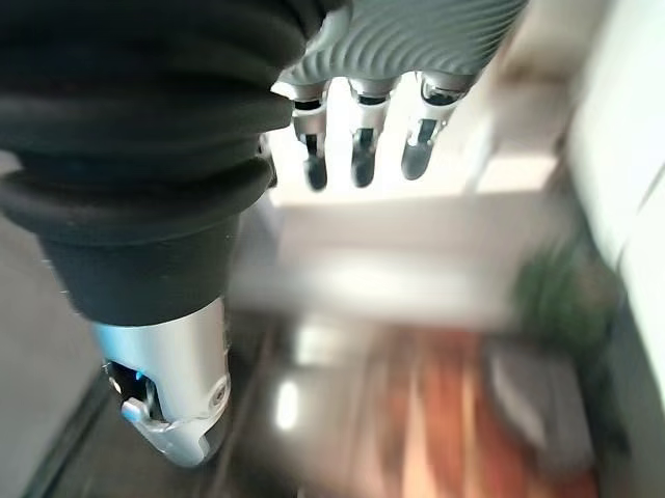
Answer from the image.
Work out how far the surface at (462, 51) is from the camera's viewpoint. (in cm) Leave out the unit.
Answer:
8.5
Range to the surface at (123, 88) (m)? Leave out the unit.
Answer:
0.038
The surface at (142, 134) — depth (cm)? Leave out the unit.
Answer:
4.1
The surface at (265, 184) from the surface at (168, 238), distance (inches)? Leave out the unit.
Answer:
0.8
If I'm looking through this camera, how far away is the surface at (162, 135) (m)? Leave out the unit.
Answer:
0.042
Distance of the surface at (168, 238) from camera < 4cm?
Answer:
no
